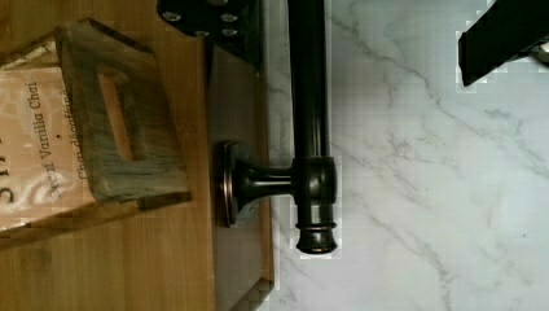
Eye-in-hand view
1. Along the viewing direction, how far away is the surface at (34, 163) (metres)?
0.167 metres
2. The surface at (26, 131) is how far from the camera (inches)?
6.6 inches
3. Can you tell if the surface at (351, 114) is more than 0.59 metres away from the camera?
no
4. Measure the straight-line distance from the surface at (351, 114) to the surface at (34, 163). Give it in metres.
0.216 metres
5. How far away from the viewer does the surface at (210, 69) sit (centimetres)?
21.1 centimetres
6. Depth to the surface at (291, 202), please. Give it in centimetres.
32.1 centimetres
